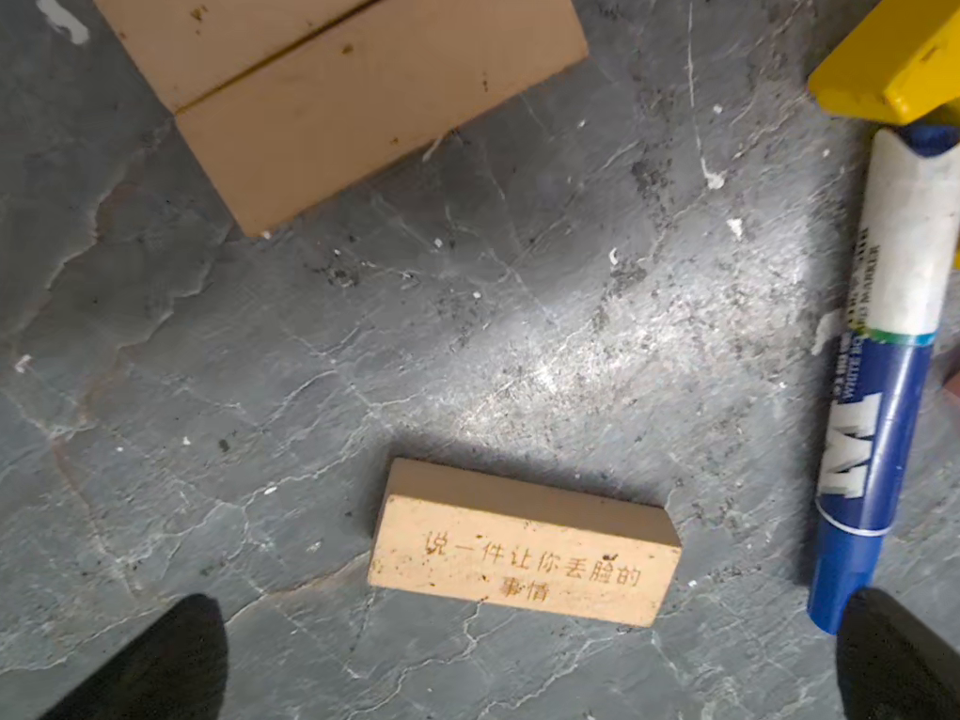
how far is the wide tan wooden block at (481,537) in front of gripper along the direction its pointing -> 4.8 cm
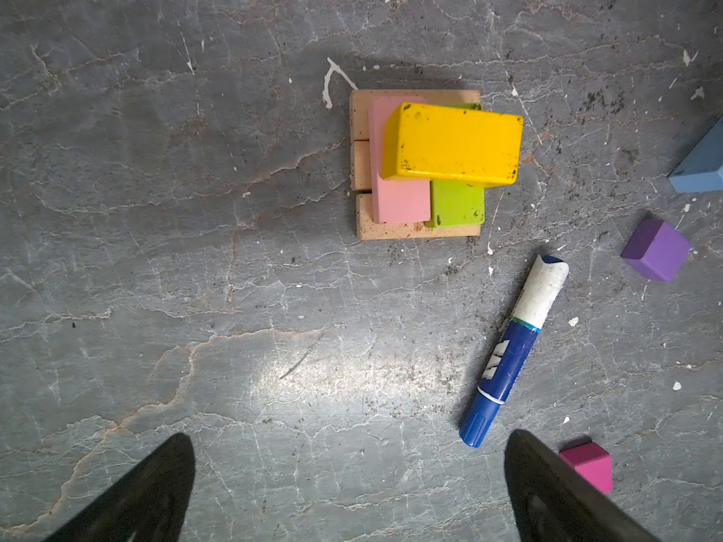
how far is the purple cube at (654,251) in front of gripper along the direction its pointing -> 13.5 cm
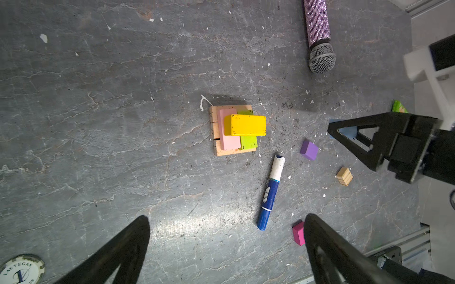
how far is the purple cube at (308,151) in front of gripper along the direction its pointing -> 22.0 cm
